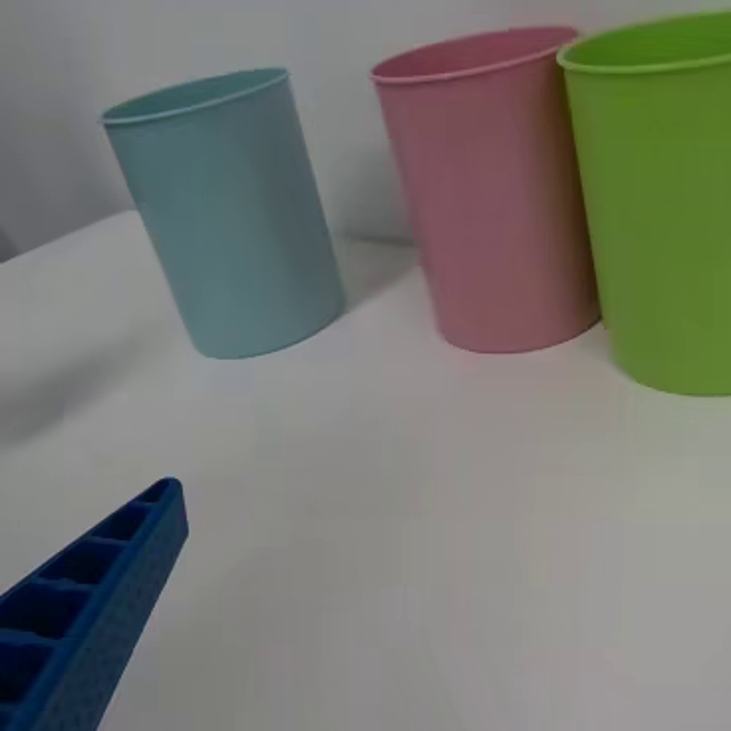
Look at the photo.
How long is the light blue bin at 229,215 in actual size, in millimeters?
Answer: About 264 millimeters
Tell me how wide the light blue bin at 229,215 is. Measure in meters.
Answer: About 0.144 meters
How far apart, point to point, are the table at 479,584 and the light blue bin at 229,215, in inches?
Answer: About 13.7 inches
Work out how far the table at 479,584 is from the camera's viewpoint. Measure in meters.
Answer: About 0.409 meters
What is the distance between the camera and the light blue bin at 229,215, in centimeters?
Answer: About 60.9 centimeters
